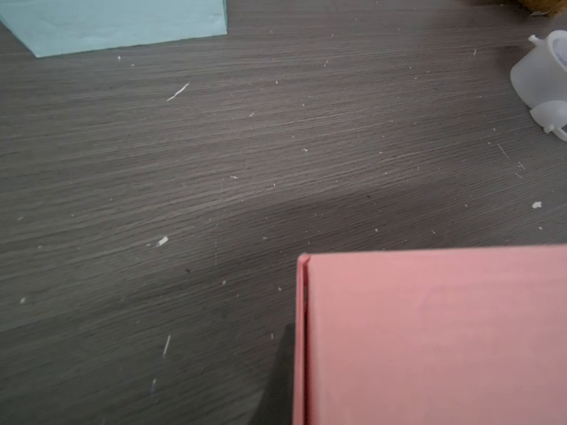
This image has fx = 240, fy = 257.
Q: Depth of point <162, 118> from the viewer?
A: 0.192 m
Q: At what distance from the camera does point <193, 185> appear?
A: 0.177 m
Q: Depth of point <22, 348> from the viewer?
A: 0.140 m
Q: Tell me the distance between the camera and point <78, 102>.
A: 0.189 m
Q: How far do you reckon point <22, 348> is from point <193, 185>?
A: 0.116 m
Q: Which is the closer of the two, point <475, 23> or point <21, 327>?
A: point <21, 327>
